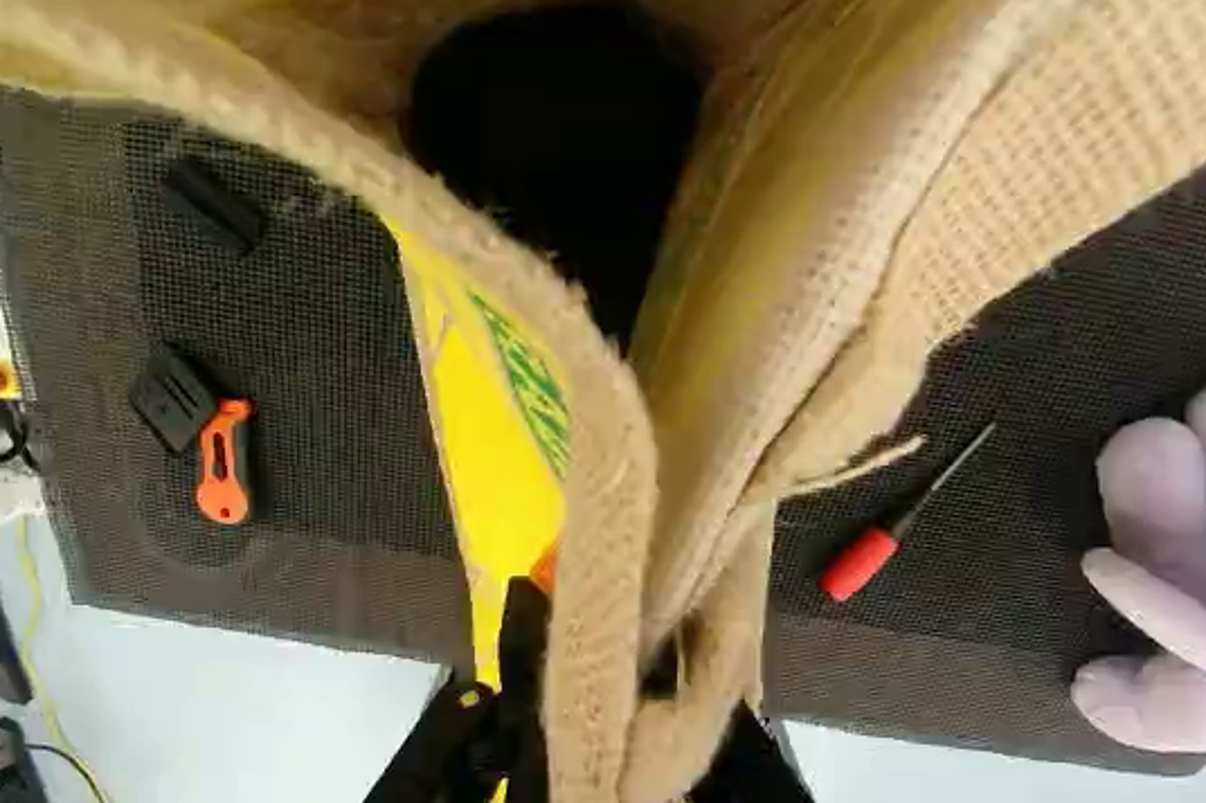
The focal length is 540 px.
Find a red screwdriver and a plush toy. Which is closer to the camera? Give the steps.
Red screwdriver: at (867, 554), depth ~ 41.7 cm
Plush toy: at (1191, 696), depth ~ 37.7 cm
Depths: 37.7 < 41.7
Closer to the camera: plush toy
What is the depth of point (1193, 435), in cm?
36.0
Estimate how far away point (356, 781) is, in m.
1.51
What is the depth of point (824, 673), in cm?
49.3
